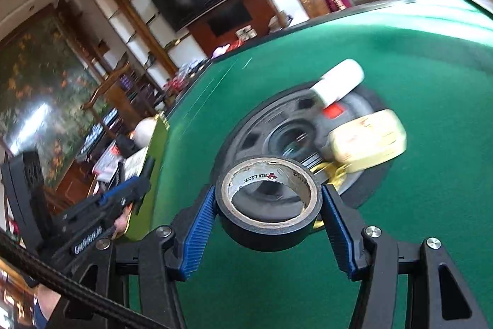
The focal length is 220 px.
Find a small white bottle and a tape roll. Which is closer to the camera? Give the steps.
Small white bottle: at (347, 74), depth ≈ 24.0 cm
Tape roll: at (257, 235), depth ≈ 9.0 cm
Compare the depths: 9.0 < 24.0
Closer: tape roll
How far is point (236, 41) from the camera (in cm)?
226.8
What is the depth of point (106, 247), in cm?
5.8
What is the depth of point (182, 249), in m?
0.068
